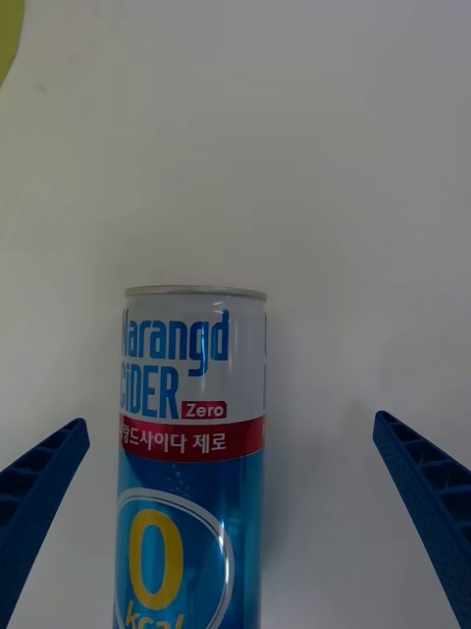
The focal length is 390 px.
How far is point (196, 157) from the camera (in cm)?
17.4
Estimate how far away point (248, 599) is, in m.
0.125
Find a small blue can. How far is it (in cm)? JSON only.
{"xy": [186, 471], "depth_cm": 11.7}
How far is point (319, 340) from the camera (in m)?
0.160
